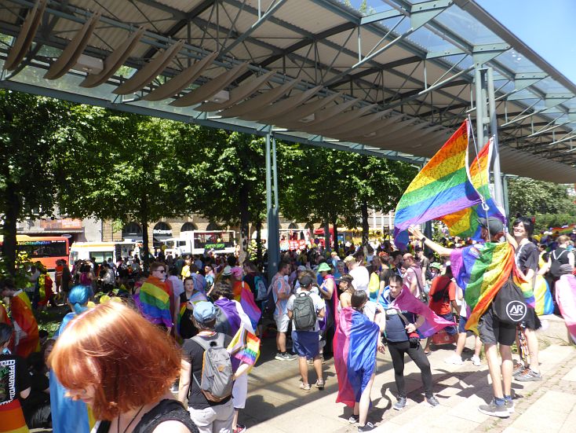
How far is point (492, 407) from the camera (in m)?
3.72
